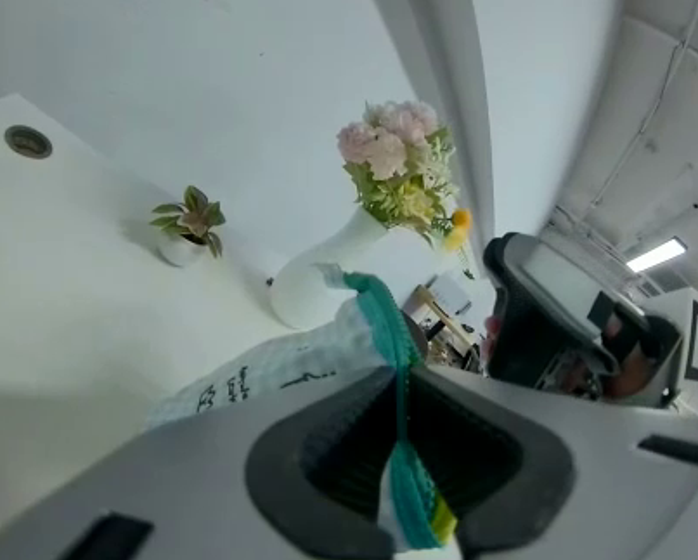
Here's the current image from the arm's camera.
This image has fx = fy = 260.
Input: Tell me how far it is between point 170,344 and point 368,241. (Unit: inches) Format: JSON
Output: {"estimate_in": 10.4}
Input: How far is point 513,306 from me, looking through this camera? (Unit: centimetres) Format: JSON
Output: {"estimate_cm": 14.5}
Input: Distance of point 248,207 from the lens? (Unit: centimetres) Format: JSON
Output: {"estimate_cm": 67.9}
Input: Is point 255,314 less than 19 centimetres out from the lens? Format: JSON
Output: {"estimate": false}
